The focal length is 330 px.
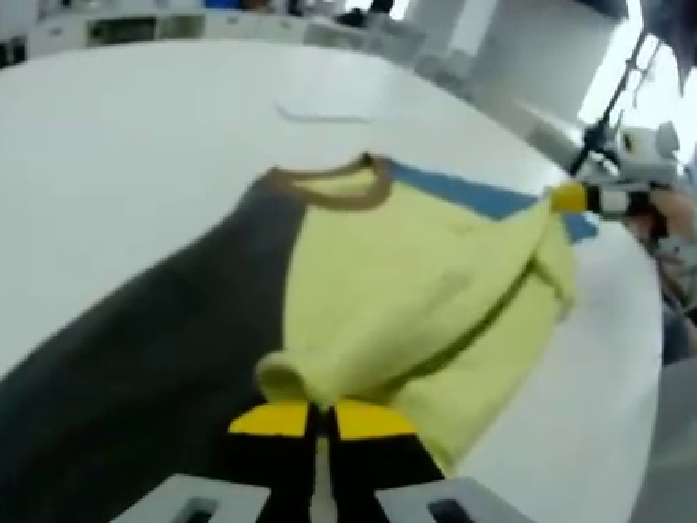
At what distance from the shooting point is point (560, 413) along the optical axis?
20.1 cm

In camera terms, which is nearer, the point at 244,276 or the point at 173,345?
the point at 173,345

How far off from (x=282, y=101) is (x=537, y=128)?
7.110 feet

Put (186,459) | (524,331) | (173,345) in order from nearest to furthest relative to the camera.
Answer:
(186,459), (173,345), (524,331)

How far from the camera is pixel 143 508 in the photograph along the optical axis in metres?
0.044

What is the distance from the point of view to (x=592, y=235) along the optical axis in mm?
494

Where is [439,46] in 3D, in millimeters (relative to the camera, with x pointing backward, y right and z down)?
(-3534, 1228, -2717)

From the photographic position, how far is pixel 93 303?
15.3 centimetres

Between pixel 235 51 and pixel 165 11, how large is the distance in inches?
62.04

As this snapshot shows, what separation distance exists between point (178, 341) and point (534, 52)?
5.230 metres

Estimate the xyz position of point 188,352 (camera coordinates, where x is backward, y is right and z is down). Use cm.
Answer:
(-15.1, -8.0, 4.6)

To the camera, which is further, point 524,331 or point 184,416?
point 524,331

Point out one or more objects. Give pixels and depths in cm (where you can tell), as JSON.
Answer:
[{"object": "brown collar", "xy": [335, 186], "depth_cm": 30.9}, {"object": "large white table", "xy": [38, 174], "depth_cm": 20.3}, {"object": "pale yellow garment", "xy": [430, 307]}]

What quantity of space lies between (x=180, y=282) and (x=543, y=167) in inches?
32.08

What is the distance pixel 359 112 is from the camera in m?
0.519

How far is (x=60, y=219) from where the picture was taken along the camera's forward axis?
0.599ft

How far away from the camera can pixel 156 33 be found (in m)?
2.098

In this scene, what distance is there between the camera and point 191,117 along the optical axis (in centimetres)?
34.8
